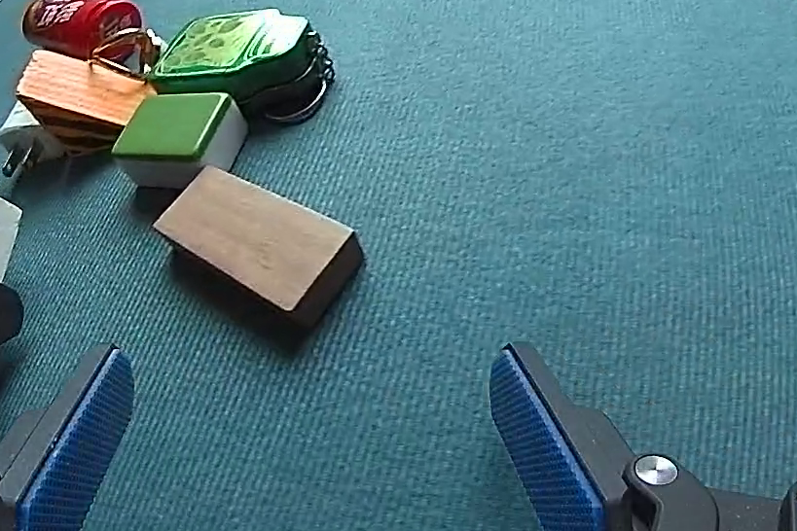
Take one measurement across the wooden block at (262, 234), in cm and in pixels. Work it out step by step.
Actual size ≈ 2.7 cm
Edge pixels: (233, 281), (285, 200)
Size in the image = √((285 - 233)² + (281 - 200)²) = 96 px
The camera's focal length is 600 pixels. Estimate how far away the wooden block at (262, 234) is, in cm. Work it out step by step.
Depth = focal length × actual size / size in the image = 600 × 2.7 / 96 = 16.9 cm
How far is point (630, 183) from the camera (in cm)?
14.9
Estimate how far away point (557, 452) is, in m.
0.08
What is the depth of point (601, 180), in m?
0.15
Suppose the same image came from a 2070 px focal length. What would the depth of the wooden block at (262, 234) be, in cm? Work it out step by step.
Depth = focal length × actual size / size in the image = 2070 × 2.7 / 96 = 58.2 cm
